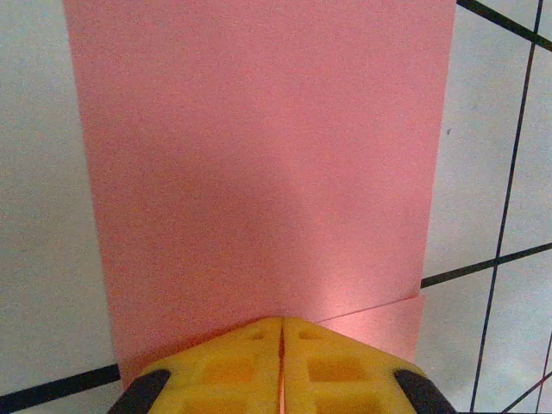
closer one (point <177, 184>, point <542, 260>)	Point <177, 184>
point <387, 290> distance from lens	118 mm
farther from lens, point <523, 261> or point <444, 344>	Point <523, 261>
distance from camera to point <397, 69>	102 mm
